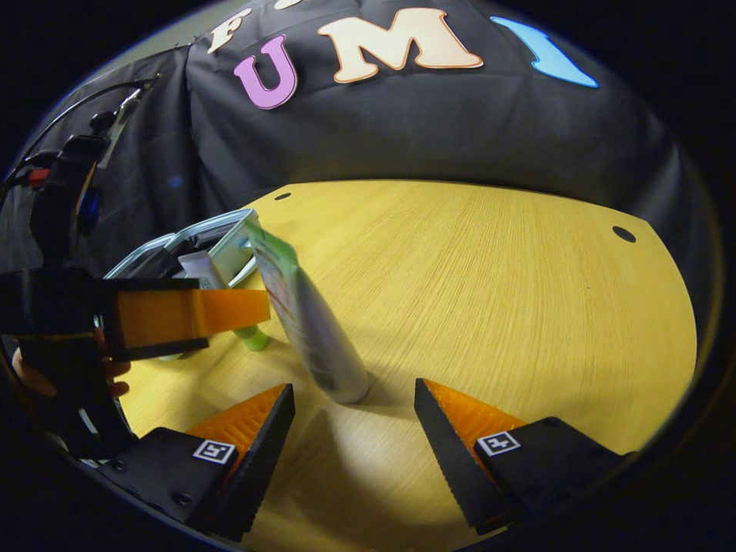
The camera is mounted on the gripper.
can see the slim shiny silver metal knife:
no
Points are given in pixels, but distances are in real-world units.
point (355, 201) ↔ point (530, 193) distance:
0.417 m
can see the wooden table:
yes
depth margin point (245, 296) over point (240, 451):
0.101 m
